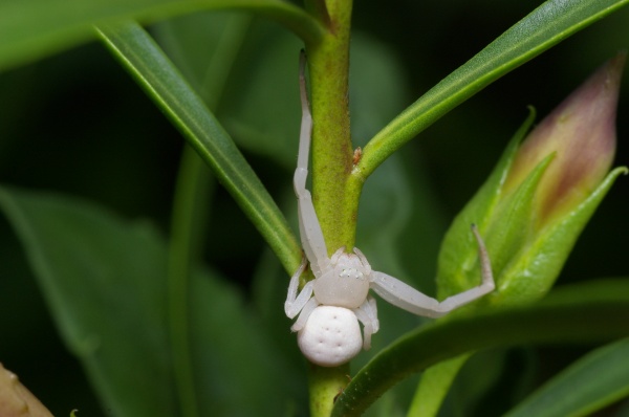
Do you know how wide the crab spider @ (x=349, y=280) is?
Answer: roughly 1.6 cm
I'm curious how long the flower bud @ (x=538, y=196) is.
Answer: roughly 2.1 cm
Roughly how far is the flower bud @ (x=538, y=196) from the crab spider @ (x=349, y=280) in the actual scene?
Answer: roughly 1.6 cm
